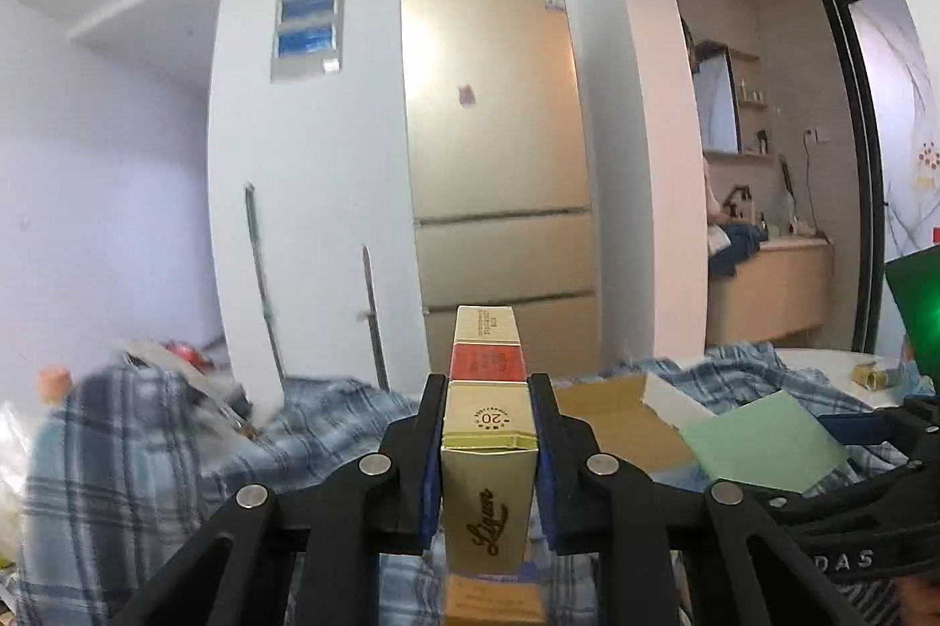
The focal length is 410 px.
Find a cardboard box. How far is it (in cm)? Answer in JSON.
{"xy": [489, 427], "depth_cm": 9.4}
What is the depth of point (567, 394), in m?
0.431
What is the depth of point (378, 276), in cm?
160.9
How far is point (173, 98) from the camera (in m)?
2.494
